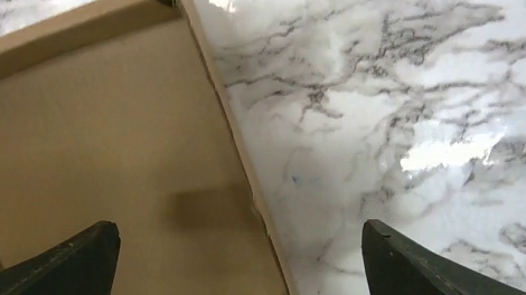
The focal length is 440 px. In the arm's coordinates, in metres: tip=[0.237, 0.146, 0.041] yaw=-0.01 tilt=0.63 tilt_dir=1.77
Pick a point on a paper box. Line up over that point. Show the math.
Paper box: at (85, 183)
Where the gripper would land: (251, 205)
Gap right in the image ≈ -0.070 m
Gap up in the image ≈ 0.007 m
Image right, in the arm's axes = (cos(yaw), sin(yaw)) = (cos(-0.01), sin(-0.01)) = (1.000, -0.010)
Image up, in the arm's axes = (-sin(yaw), cos(yaw)) = (0.010, 1.000)
Move = gap right × image right + gap up × image up = -0.070 × (1.000, -0.010) + 0.007 × (0.010, 1.000) = (-0.070, 0.008) m
Target = tip + move = (0.237, 0.146) + (-0.070, 0.008) = (0.167, 0.154) m
Length of the move = √((-0.070)² + 0.008²) = 0.070 m
Lined up already (within 0.02 m)? 0.070 ≥ 0.02, so no
